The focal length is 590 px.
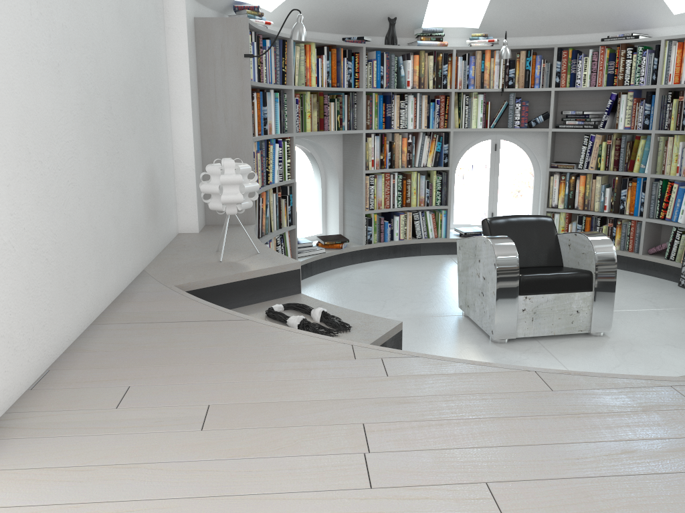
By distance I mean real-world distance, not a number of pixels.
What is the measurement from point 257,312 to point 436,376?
4.22 ft

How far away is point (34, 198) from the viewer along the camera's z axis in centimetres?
175

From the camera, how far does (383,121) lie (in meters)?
5.74

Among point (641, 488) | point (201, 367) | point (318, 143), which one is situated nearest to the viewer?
point (641, 488)

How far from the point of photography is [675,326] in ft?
13.4

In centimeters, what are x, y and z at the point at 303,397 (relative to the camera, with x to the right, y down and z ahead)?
(-11, 44, 163)

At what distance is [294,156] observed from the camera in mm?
4929

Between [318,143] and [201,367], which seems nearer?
[201,367]

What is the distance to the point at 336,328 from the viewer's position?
260 cm

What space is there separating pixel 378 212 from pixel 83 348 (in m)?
4.41

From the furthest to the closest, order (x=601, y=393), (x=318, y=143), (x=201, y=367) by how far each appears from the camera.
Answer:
(x=318, y=143)
(x=201, y=367)
(x=601, y=393)

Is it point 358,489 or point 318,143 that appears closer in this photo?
point 358,489

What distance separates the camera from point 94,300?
2.24 metres

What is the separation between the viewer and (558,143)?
596 cm

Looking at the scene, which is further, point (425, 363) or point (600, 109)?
point (600, 109)

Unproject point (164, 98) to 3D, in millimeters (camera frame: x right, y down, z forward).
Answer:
(-1049, -830, 3503)

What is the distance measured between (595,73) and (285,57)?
9.32 feet

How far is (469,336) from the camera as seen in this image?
391cm

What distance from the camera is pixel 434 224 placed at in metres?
6.05

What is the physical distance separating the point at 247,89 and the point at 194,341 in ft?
7.63

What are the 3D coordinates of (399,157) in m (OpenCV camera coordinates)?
(0.56, -0.80, 5.84)

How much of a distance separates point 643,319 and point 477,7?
337 centimetres

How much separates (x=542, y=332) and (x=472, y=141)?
2996mm
